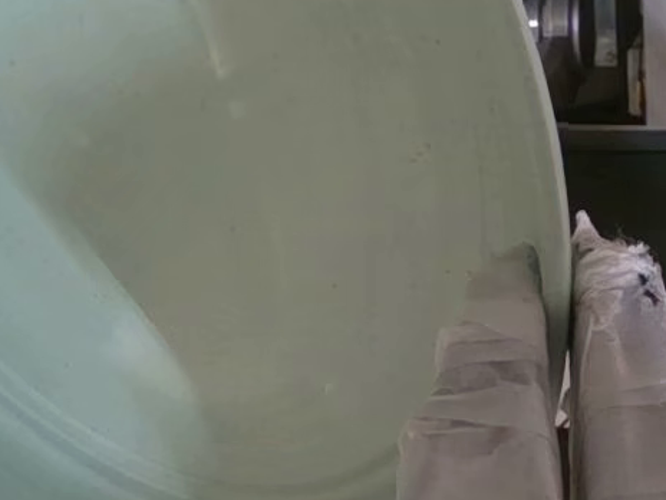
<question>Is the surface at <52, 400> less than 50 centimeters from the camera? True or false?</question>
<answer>True</answer>
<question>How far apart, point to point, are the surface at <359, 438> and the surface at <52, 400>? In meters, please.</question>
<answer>0.079 meters</answer>
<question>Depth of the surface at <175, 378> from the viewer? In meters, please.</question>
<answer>0.224 meters</answer>
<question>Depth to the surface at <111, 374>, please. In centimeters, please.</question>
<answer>22.8 centimeters</answer>
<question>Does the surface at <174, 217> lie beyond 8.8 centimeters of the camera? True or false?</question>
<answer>True</answer>
